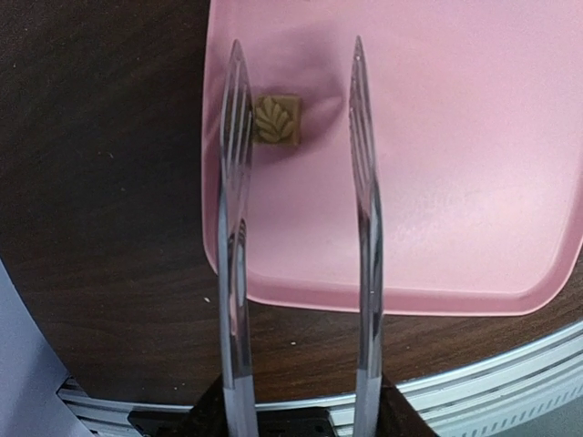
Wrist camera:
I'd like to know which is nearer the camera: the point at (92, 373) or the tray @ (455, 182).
The tray @ (455, 182) is closest.

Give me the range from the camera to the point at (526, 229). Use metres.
Looks like 0.145 metres.

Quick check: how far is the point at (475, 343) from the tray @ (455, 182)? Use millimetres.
About 119 millimetres, straight-line.

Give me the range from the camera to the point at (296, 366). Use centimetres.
The depth is 19.1 centimetres.

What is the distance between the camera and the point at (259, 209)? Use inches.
Maybe 6.0 inches.

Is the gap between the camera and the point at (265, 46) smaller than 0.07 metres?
no

